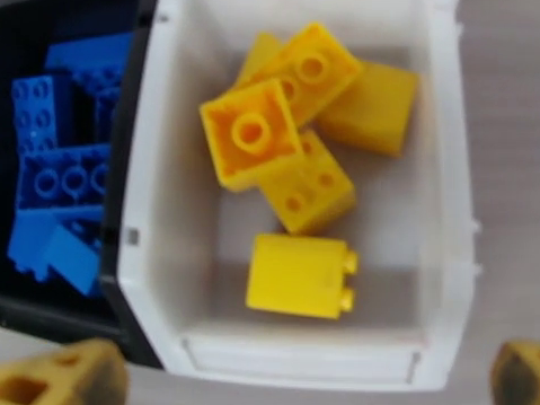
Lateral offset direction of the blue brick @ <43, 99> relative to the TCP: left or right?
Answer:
left
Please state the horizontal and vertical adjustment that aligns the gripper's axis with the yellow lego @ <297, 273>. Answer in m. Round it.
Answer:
0.01 m to the left, 0.05 m down
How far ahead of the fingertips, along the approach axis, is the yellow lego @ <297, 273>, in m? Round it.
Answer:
0.08 m
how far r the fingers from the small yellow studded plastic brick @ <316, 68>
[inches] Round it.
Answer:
6 in
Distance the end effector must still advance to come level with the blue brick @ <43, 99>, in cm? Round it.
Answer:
15 cm
